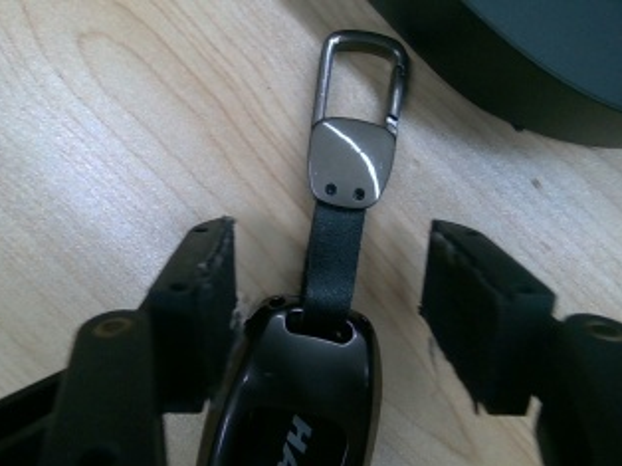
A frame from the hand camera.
### How long is the metal key clip please (cm)?
Approx. 4.3 cm.

### Would you mind estimating how wide the metal key clip is (cm)?
Approx. 2.1 cm.

### Camera-to-car key range (cm)?
Approx. 8.6 cm.

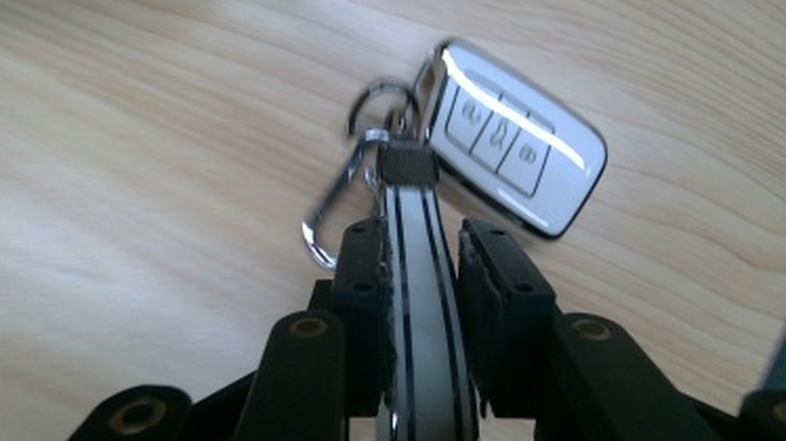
### How long is the car key fob please (cm)?
Approx. 6.6 cm.

### Would you mind estimating how wide the car key fob is (cm)?
Approx. 3.8 cm.

### Camera-to-car key fob range (cm)?
Approx. 14.0 cm.

